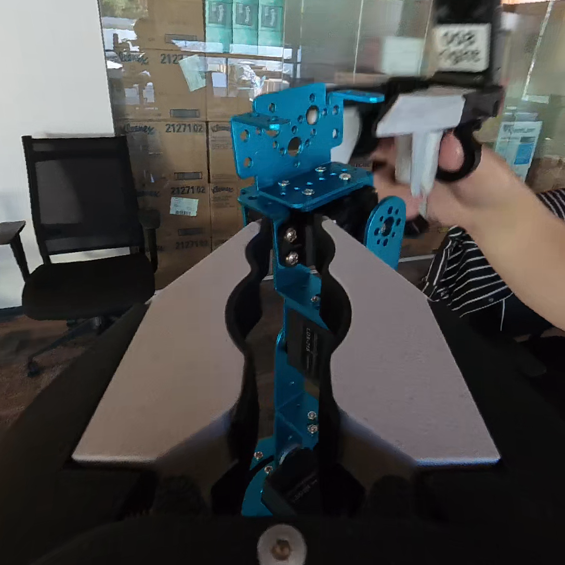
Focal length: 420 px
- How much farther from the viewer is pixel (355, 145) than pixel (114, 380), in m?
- 0.191 m
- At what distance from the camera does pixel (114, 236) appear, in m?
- 2.092 m
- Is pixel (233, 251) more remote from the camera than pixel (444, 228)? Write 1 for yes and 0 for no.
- 0
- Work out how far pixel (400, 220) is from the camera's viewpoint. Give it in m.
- 0.171 m
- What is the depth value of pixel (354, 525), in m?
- 0.054 m
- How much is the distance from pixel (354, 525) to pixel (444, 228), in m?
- 3.322 m
